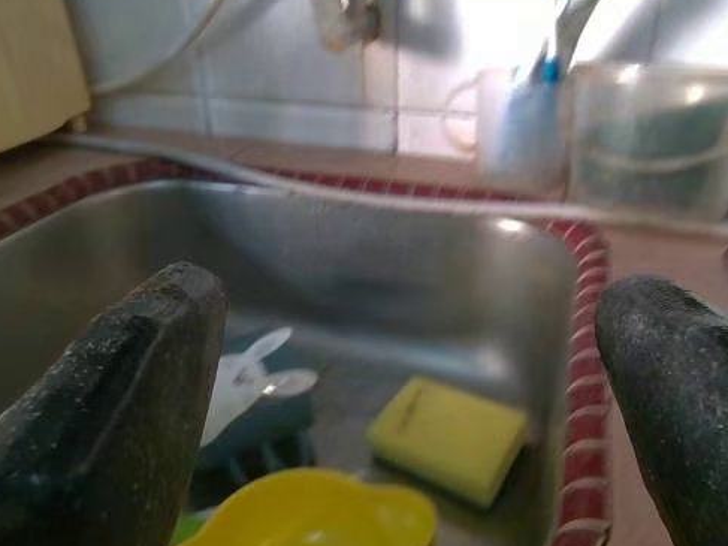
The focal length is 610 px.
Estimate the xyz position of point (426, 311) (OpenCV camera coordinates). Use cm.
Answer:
(5.1, 3.1, 48.8)

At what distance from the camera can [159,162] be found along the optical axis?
52.8cm

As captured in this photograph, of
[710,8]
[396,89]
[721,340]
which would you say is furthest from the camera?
[396,89]

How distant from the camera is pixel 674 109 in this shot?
1.115 feet

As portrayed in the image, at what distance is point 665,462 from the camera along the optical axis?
0.078m

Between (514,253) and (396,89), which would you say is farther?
(396,89)

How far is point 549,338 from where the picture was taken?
390 millimetres

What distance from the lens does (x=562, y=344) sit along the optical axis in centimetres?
33.3

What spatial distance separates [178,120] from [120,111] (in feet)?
0.225

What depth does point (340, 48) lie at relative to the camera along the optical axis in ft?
1.420

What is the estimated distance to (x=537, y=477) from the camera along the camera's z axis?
1.292 ft

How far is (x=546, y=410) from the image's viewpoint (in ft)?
1.288

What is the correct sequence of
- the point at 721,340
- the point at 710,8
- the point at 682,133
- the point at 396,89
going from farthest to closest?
the point at 396,89, the point at 710,8, the point at 682,133, the point at 721,340

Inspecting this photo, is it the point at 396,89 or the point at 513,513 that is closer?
the point at 513,513

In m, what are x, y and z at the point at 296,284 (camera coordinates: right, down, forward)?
(-0.058, 0.010, 0.520)

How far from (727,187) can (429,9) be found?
0.254 m

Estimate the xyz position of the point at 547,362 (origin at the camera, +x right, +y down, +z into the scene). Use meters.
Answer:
(0.119, 0.058, 0.388)

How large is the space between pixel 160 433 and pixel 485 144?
407mm

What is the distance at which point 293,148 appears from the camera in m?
0.546

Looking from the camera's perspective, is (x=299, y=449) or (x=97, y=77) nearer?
(x=299, y=449)

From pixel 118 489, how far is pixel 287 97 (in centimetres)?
51.6

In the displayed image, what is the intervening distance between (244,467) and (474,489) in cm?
15.5

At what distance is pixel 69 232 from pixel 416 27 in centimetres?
32.4
